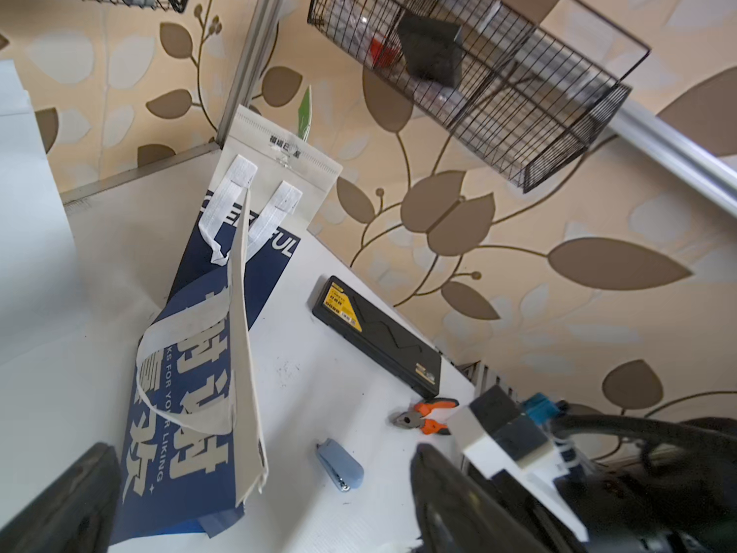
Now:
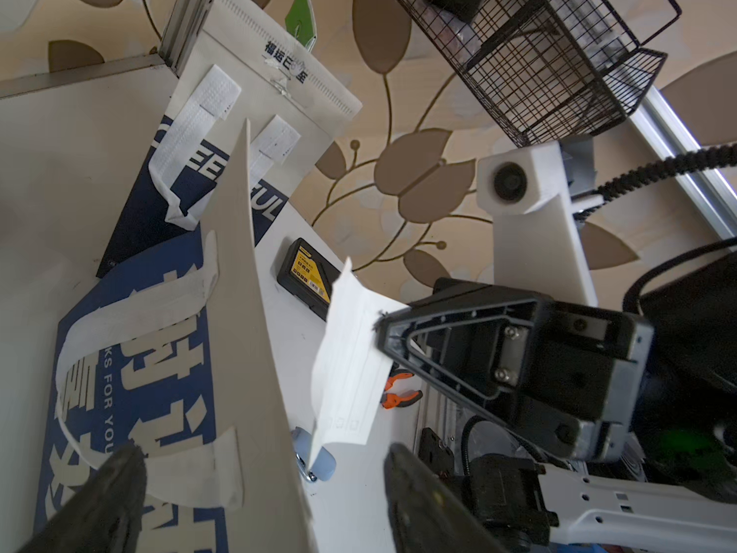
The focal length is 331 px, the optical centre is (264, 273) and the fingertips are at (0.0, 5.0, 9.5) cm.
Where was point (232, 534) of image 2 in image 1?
[235, 445]
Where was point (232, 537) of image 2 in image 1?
[235, 447]
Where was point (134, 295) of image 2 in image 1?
[186, 309]
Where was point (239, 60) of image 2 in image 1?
[253, 149]
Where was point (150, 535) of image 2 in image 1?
[190, 460]
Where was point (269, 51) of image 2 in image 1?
[272, 141]
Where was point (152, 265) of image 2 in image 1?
[198, 290]
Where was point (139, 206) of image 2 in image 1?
[193, 253]
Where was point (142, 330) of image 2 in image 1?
[190, 333]
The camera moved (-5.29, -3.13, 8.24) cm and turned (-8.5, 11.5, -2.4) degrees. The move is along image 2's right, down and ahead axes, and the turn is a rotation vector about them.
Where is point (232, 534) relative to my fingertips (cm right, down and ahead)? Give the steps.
Same point in image 1: (235, 445)
Lens distortion: small
With the camera's turn undone = (235, 445) rotated by (8.5, -11.5, 2.4) degrees = (164, 389)
Disparity in y = 389 - 534 = -145 px
Pixels from centre = 389 - 273 = 116 px
Depth = (focal length * move down - pixels from centre * move ahead) / disparity = (331 * (-3.13) - 116 * 8.24) / (-145) = (-1036.03 - 955.84) / (-145) = -1991.87 / (-145) = 13.7 cm
Right of the camera ≈ -1.3 cm
Down from the camera ≈ 10.1 cm
From the fingertips = (right, down, depth) - fingertips = (-1.3, 10.1, 13.7) - (0.0, 5.0, 9.5) = (-1.3, 5.1, 4.2) cm
Between the fingers? no
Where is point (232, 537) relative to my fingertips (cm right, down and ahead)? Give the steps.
Same point in image 1: (235, 447)
Lens distortion: small
With the camera's turn undone = (235, 447) rotated by (8.5, -11.5, 2.4) degrees = (164, 391)
Disparity in y = 391 - 537 = -146 px
Pixels from centre = 391 - 273 = 118 px
Depth = (focal length * move down - pixels from centre * move ahead) / disparity = (331 * (-3.13) - 118 * 8.24) / (-146) = (-1036.03 - 972.32) / (-146) = -2008.35 / (-146) = 13.8 cm
Right of the camera ≈ -1.3 cm
Down from the camera ≈ 10.3 cm
From the fingertips = (right, down, depth) - fingertips = (-1.3, 10.3, 13.8) - (0.0, 5.0, 9.5) = (-1.3, 5.3, 4.3) cm
Between the fingers? no
